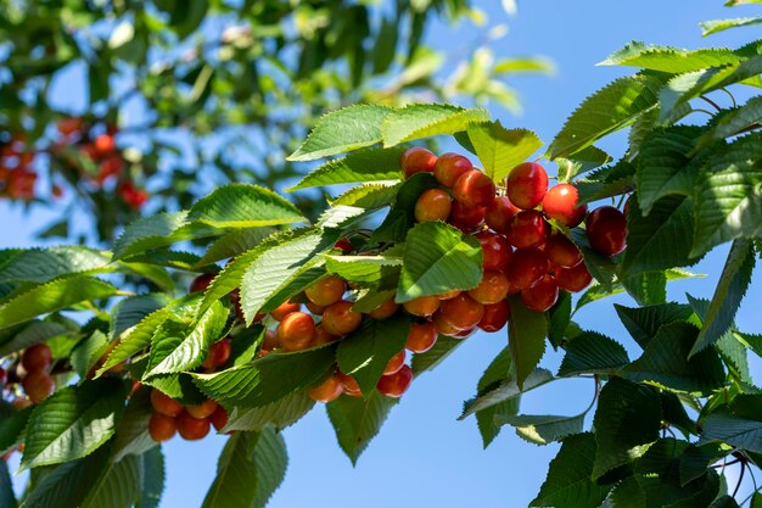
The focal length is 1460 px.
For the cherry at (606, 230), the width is 2.2 centimetres.
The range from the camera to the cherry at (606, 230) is 63.9 centimetres.
